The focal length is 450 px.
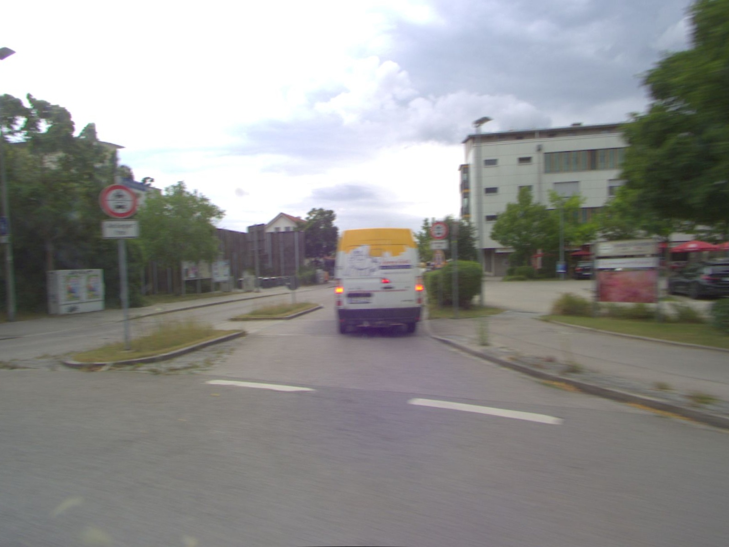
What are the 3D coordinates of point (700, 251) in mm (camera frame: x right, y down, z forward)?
(29918, -1841, 40835)

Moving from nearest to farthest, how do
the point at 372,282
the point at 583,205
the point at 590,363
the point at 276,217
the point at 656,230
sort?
the point at 590,363 < the point at 372,282 < the point at 656,230 < the point at 583,205 < the point at 276,217

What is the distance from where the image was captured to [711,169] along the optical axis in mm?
7575

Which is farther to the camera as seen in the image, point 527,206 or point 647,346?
point 527,206

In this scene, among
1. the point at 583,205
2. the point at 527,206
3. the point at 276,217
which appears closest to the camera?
the point at 527,206

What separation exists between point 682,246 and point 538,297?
30280 mm

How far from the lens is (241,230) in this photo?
147ft

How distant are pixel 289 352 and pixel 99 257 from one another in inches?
548

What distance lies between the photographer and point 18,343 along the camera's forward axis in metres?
10.1

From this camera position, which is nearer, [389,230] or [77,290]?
[389,230]

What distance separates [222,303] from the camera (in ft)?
70.6

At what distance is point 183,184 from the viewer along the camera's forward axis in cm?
2664

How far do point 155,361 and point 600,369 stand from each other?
689cm

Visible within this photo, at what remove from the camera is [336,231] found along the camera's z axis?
47.7 meters

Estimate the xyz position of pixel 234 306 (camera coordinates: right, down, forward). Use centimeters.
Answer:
(-590, 141, 2004)

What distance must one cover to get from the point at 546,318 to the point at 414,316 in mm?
3602

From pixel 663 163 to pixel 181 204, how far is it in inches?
935

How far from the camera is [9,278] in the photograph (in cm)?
1720

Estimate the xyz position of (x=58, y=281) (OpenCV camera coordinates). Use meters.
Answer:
(-11.15, 0.29, 15.94)

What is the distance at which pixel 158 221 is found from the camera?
2548 centimetres

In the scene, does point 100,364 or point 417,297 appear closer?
point 100,364

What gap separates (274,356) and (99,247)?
47.8ft

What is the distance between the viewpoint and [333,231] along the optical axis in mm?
47638
